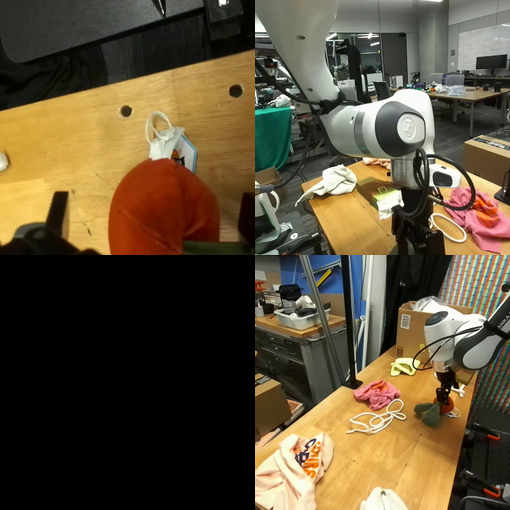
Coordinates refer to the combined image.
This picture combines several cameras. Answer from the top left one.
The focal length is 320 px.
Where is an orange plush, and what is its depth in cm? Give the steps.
Position in the image: (160, 196)
Edge pixels: (108, 218), (219, 218)
Size in pixels = 219 − 108 = 111 px
Real size ≈ 6.5 cm
Depth = focal length × real size ÷ size in pixels = 320 × 6.5 ÷ 111 = 18.7 cm
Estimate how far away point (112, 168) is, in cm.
26.5
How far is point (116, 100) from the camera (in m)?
0.259
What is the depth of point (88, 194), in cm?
27.6
